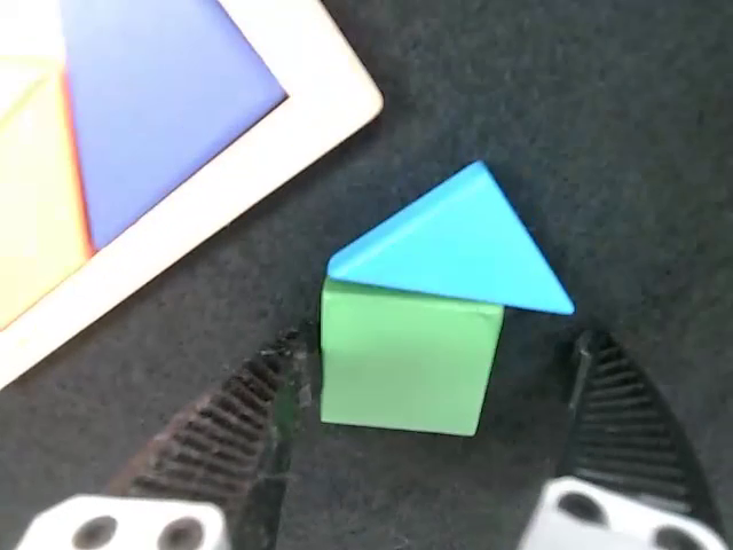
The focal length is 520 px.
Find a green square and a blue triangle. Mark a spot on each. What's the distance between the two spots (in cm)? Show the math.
Green square: at (408, 355), depth: about 11.4 cm
Blue triangle: at (459, 243), depth: about 9.8 cm
Difference across the image: about 2.5 cm
Depth difference = 11.4 - 9.8 = 1.6 cm
Distance = sqrt(difference across the image^2 + depth difference^2) = sqrt(2.5^2 + 1.6^2) = 3.0 cm
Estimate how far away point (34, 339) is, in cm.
12.3
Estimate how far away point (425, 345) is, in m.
0.11
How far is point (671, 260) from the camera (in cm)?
10.3
